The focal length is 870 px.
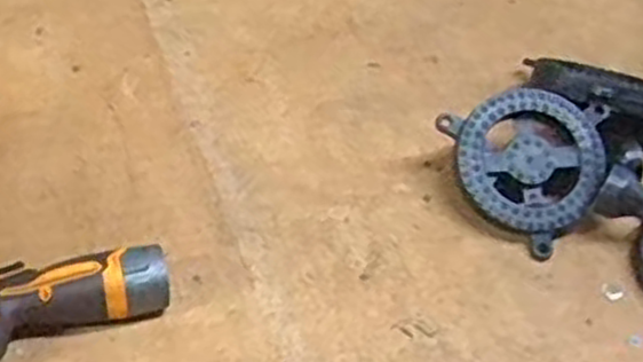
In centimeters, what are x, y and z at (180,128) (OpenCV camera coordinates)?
(-14.4, -5.3, 87.3)

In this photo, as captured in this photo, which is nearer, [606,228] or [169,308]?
[169,308]

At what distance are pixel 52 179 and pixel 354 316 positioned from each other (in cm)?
31.0

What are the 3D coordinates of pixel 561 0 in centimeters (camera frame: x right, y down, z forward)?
(29.2, -22.1, 108.4)

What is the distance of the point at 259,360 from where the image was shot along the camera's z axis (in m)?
0.699

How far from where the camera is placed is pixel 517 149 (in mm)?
826

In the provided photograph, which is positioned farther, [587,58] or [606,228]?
[587,58]

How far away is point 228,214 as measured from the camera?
801mm

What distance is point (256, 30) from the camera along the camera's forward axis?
3.216 ft

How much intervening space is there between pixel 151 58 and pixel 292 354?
392 millimetres

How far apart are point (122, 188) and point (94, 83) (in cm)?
15.2

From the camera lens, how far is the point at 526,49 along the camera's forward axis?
1007mm

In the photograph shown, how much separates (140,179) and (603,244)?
1.436 ft

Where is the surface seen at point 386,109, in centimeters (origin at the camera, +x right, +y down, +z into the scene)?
(6.7, -7.5, 91.8)

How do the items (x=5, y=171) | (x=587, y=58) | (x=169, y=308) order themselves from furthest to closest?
(x=587, y=58), (x=5, y=171), (x=169, y=308)

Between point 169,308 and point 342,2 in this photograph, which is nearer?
point 169,308

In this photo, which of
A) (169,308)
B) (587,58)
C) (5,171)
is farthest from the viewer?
(587,58)

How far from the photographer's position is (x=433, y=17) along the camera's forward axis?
1033mm

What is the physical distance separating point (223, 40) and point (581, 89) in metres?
0.383

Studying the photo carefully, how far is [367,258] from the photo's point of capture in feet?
2.566

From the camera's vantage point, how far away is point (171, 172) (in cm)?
82.7

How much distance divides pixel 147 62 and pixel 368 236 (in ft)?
1.055

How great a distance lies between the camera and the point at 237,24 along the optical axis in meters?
0.986
